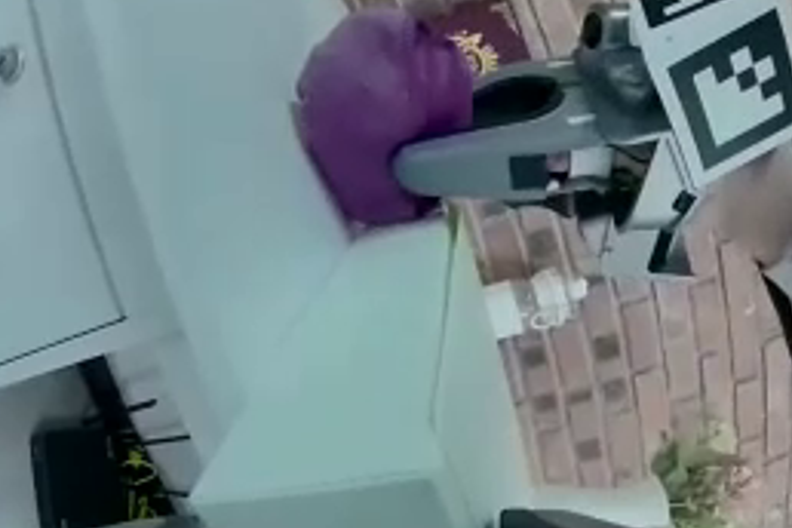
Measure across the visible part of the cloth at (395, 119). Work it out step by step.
Physical span ≈ 8.9 cm
Edges: (296, 119), (471, 119)
Span in the image = 471 - 296 = 175 px
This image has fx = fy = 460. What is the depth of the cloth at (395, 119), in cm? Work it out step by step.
Depth = focal length × physical span / span in the image = 460 × 8.9 / 175 = 23.4 cm
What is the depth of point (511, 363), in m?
0.73
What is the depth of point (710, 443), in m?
0.42
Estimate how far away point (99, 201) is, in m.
0.20
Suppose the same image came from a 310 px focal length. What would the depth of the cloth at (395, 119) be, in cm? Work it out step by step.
Depth = focal length × physical span / span in the image = 310 × 8.9 / 175 = 15.8 cm
